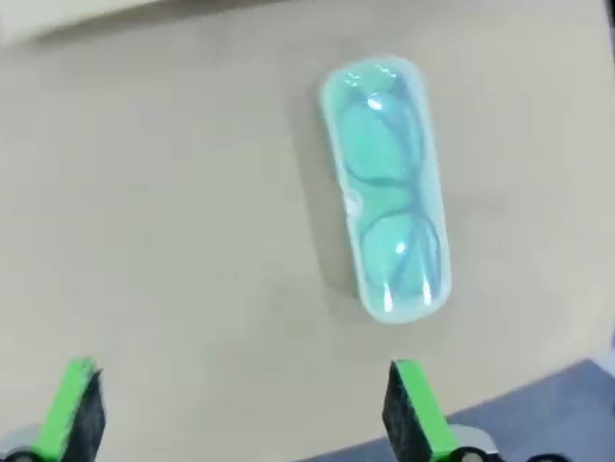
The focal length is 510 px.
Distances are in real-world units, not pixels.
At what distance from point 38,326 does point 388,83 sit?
0.27 m

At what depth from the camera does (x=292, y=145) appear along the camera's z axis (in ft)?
0.98

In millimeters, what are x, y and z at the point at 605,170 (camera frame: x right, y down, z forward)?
(241, -49, 360)

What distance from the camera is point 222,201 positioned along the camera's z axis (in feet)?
0.98

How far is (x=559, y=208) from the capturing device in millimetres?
357

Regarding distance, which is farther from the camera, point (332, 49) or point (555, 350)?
point (555, 350)

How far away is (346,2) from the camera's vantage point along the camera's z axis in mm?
285

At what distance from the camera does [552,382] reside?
4.993 feet

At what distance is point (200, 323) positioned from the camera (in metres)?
0.32

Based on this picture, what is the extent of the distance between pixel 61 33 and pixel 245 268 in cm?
18.1

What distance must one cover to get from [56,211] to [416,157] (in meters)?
0.22

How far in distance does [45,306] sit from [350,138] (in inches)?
8.55

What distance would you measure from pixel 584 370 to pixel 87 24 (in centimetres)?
179.8

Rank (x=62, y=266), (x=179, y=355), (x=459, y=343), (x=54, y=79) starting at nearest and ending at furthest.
1. (x=54, y=79)
2. (x=62, y=266)
3. (x=179, y=355)
4. (x=459, y=343)

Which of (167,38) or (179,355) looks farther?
(179,355)

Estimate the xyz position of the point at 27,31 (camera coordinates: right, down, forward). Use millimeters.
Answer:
(-145, -105, 224)

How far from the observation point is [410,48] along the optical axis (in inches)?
11.86

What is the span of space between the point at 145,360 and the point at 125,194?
0.11 metres

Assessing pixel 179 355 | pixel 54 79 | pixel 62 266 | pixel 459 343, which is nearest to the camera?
pixel 54 79

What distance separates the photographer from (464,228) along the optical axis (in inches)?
13.42

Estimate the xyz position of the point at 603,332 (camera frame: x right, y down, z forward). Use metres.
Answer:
(0.271, 0.091, 0.405)

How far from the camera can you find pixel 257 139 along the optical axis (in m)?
0.29

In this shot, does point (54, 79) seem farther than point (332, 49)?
No
